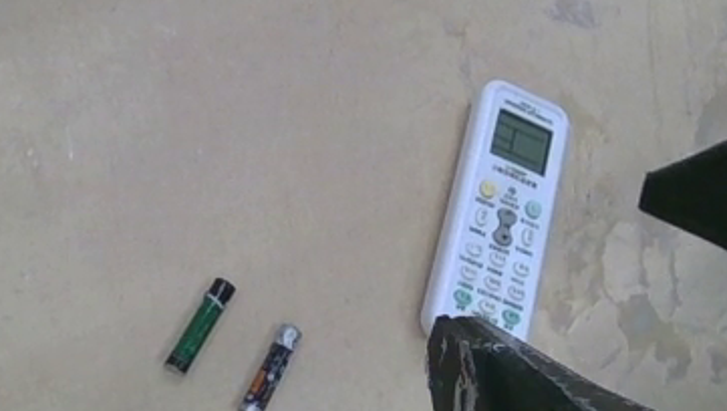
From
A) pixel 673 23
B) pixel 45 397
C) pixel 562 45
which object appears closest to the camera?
pixel 45 397

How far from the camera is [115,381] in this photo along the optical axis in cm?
34.1

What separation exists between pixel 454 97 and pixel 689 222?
18.3 centimetres

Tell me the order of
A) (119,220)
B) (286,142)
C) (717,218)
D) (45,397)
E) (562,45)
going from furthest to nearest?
(562,45) → (286,142) → (119,220) → (45,397) → (717,218)

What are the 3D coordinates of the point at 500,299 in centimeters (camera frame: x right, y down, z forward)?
(5.9, 4.2, 40.2)

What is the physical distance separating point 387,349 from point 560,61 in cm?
18.9

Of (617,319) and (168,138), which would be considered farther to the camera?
(617,319)

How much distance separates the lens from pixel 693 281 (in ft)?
1.575

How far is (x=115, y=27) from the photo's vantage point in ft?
1.238

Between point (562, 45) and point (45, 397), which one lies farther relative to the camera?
point (562, 45)

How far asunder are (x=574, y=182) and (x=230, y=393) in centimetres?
21.3

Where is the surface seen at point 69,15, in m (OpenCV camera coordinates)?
(-0.131, -0.085, 0.370)

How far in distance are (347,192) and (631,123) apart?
0.175 meters

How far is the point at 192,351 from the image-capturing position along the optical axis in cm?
35.0

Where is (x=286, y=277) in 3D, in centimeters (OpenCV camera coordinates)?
(-3.5, 3.2, 38.4)

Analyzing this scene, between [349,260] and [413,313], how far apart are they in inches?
1.52

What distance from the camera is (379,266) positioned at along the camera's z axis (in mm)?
405

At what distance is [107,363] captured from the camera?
342mm

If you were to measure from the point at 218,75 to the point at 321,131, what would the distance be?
0.055m

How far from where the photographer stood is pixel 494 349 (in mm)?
128

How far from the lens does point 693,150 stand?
50.4 centimetres

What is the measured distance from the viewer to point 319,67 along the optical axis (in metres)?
0.417

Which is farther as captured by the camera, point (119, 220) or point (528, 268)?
point (528, 268)
